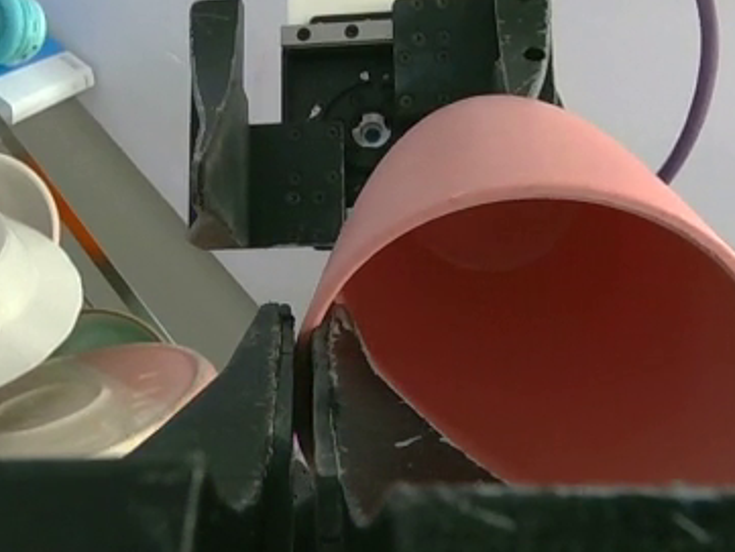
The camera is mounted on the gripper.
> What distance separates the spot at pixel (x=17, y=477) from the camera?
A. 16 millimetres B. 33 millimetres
B
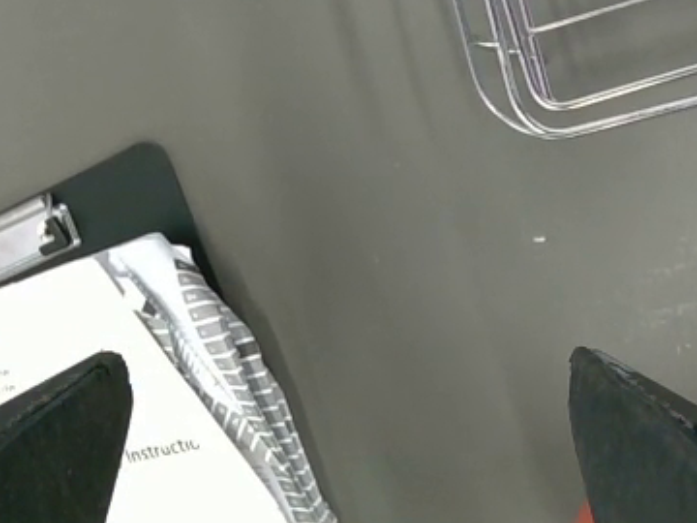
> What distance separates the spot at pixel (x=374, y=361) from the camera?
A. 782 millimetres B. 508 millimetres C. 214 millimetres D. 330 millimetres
D
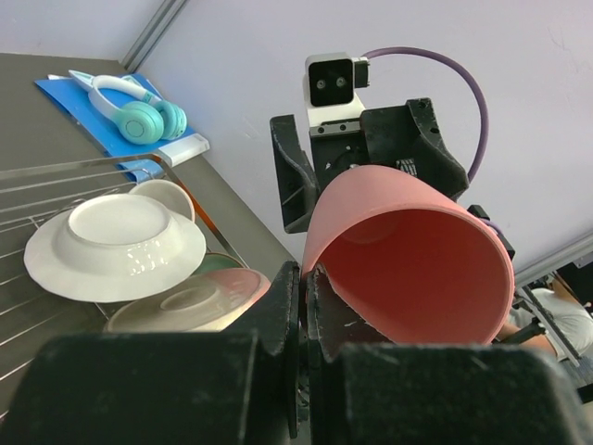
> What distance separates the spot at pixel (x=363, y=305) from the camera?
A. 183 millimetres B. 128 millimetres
A
